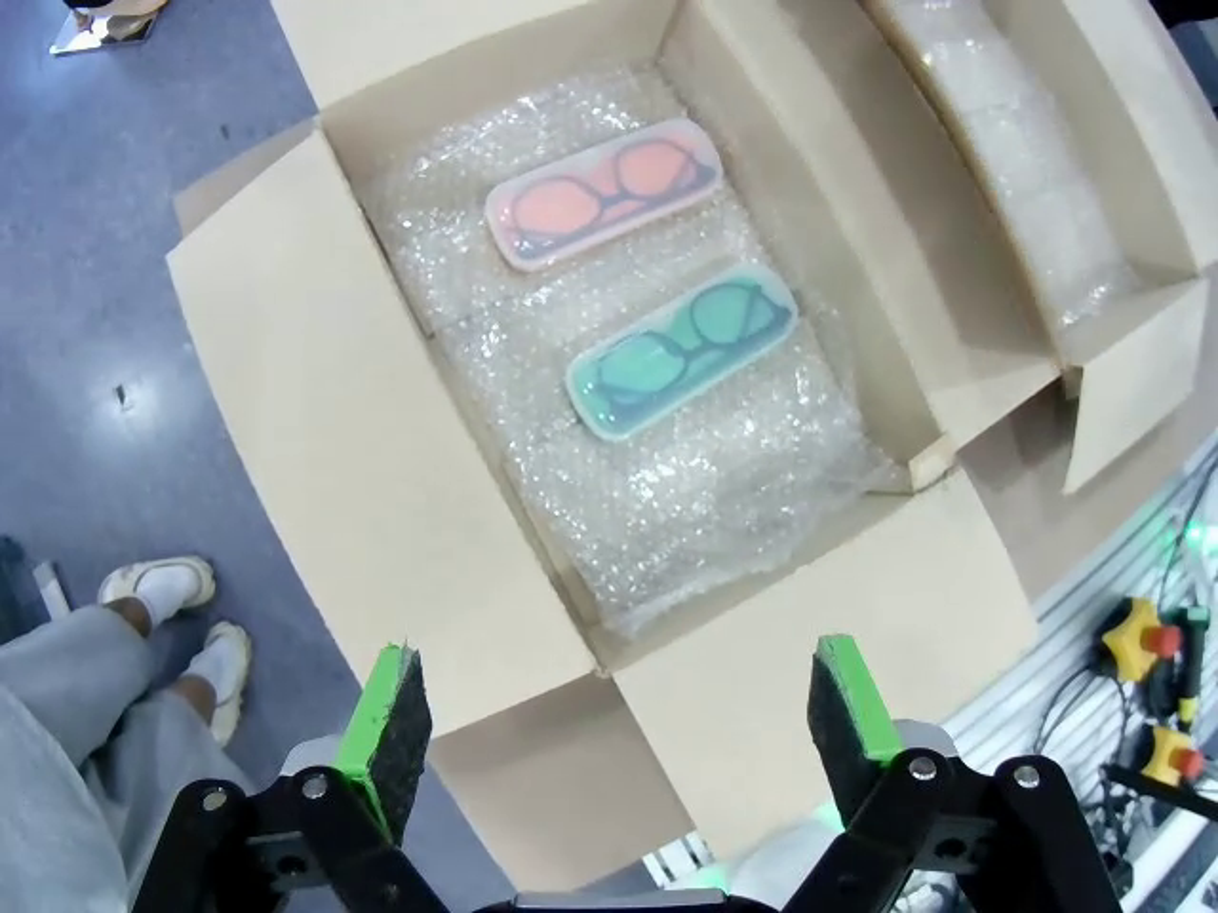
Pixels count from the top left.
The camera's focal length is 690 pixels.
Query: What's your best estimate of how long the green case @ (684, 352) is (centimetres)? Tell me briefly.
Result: The physical length of the green case @ (684, 352) comes to roughly 16.0cm.
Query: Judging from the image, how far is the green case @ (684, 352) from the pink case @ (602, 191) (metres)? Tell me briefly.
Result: The green case @ (684, 352) and the pink case @ (602, 191) are 0.123m apart.
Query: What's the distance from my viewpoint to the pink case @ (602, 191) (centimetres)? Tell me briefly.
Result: In camera coordinates, the pink case @ (602, 191) has a depth of 43.4cm.
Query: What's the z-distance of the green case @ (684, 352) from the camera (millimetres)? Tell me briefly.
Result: The camera is separated from the green case @ (684, 352) by 429mm.
